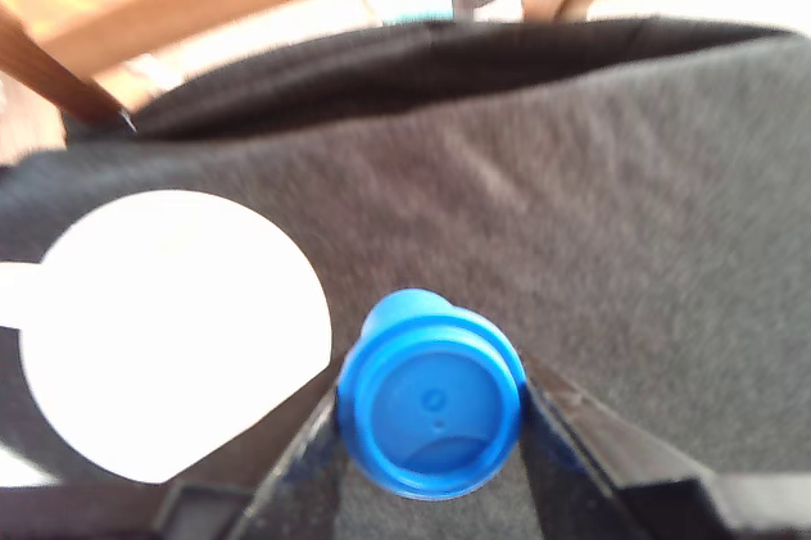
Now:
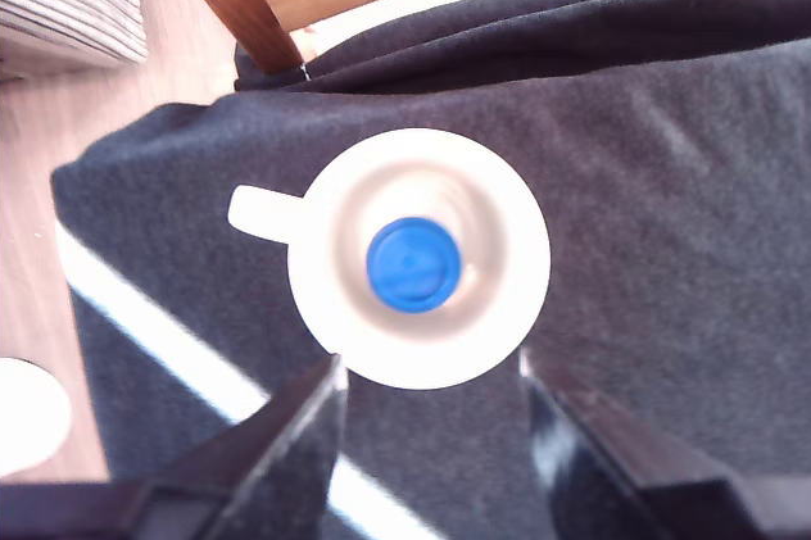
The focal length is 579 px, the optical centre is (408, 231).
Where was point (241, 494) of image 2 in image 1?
on the gripper
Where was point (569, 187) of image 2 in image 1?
[390, 234]
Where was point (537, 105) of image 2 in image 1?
[349, 151]
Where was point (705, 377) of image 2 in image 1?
hidden
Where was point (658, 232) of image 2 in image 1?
[484, 273]
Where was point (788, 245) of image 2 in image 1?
[610, 277]
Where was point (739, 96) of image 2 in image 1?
[550, 134]
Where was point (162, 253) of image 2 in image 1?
out of view
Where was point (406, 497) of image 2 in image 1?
out of view
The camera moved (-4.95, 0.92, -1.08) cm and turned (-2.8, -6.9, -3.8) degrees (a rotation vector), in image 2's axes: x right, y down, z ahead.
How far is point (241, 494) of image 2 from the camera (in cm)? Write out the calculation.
Same point in image 1: it moves with the camera, so can't triangulate
Depth by eye ≈ 7.8 cm
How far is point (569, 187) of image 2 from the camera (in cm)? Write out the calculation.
Same point in image 1: (390, 234)
Lens distortion: small
Without the rotation = (390, 234) rotated by (2.8, 6.9, 3.8) degrees = (461, 207)
Parallax in x = 461 - 569 = -108 px
Pixels from centre = 461 - 408 = 53 px
Depth = (focal length × move right - pixels from centre × move ahead) / parallax = (579 × (-4.95) - 53 × (-1.08)) / (-108) = (-2866.05 - (-57.24)) / (-108) = -2808.81 / (-108) = 26.0 cm
